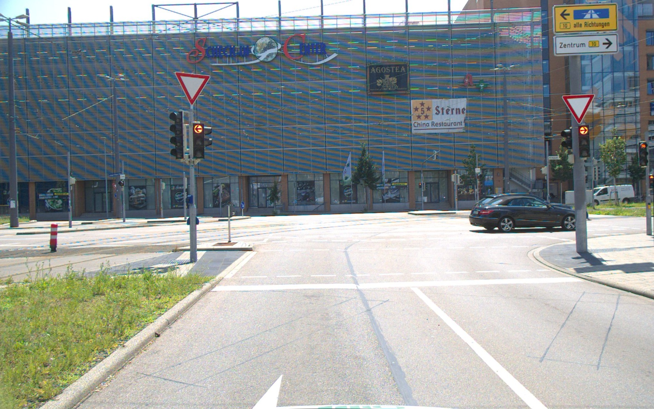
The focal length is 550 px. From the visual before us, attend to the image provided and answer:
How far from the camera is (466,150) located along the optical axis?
6903 centimetres

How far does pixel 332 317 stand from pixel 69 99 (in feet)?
236

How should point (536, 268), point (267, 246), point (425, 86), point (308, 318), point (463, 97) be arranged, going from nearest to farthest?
point (308, 318) < point (536, 268) < point (267, 246) < point (463, 97) < point (425, 86)

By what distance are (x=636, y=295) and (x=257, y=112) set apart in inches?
2492

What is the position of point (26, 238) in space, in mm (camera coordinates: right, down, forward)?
(-13602, 1554, 24454)

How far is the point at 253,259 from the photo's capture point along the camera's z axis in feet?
45.8

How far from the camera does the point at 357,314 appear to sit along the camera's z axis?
7.48 m

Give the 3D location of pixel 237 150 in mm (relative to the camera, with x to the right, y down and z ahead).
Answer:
(-11948, -6035, 69177)

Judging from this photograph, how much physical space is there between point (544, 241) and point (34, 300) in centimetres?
1504

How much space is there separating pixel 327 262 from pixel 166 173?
6041 centimetres

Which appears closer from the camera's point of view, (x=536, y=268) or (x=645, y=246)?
(x=536, y=268)

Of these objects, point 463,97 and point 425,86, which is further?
point 425,86

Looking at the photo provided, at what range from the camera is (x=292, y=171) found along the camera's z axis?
6901cm

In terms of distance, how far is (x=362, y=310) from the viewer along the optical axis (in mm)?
7620

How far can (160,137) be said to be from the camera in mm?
69262

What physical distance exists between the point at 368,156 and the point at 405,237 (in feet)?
161

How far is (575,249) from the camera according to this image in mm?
15071

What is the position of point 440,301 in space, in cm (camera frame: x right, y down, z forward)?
(162, 143, 825)

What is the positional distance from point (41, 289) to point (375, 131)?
2419 inches

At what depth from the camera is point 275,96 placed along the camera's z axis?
69.0 meters

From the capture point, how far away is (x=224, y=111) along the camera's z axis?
6929 centimetres

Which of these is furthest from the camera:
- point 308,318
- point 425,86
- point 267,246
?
point 425,86
